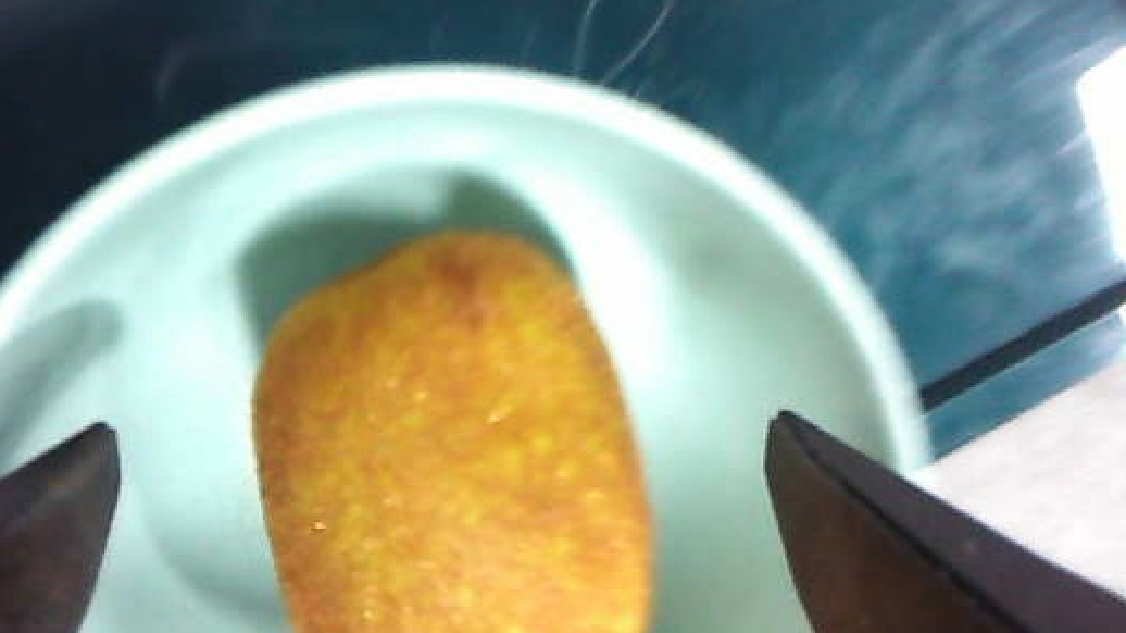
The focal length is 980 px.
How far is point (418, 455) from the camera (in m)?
0.131
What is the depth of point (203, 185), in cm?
16.4
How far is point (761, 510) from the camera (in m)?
0.182
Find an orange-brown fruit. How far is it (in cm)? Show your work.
Position in the image: (457, 501)
Opposite edges: (268, 532), (634, 443)
Size in the image = sqrt((634 - 268)**2 + (532 - 443)**2) = 377 px
Physical size ~ 5.3 cm
Distance from the camera = focal length * physical size / size in the image = 980 * 5.3 / 377 = 13.8 cm
